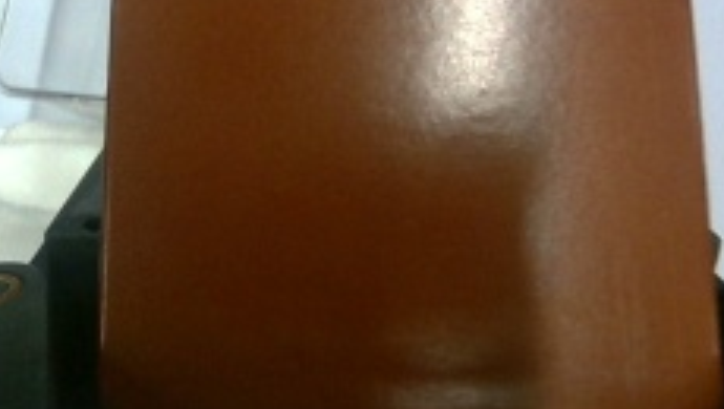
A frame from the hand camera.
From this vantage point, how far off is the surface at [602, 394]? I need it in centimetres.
That's 7.2 cm.
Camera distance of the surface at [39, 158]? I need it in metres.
It's 0.184 m away.
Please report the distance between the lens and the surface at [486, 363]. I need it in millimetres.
I'd estimate 71 mm.
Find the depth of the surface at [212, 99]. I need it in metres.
Estimated at 0.070 m.
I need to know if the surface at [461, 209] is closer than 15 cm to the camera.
Yes.
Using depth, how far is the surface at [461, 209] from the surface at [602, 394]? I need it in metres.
~0.023 m
